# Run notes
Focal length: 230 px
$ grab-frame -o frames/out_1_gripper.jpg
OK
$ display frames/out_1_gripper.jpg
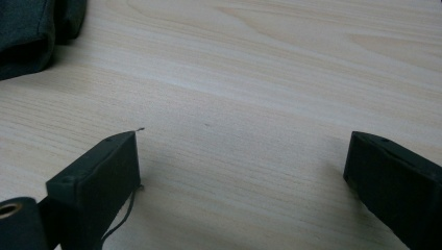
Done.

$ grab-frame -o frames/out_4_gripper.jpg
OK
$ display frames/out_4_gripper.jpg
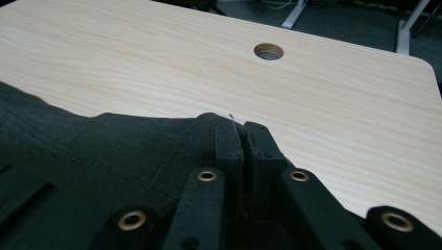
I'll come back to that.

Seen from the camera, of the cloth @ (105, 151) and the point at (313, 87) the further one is the point at (313, 87).
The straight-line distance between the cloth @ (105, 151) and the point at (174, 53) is 20.9 centimetres.
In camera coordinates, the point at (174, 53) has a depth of 37.2 centimetres.
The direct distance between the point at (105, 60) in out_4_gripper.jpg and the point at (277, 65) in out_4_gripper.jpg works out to 27.4 centimetres.
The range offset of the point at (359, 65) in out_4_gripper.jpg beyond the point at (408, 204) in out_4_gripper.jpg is 13.8 centimetres.
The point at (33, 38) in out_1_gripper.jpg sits 13.3 centimetres from the camera.
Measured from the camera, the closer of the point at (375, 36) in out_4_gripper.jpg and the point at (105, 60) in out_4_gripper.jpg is the point at (105, 60) in out_4_gripper.jpg.
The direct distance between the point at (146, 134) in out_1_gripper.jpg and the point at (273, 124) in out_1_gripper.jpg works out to 6.9 centimetres.
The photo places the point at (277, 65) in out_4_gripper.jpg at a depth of 35.4 centimetres.
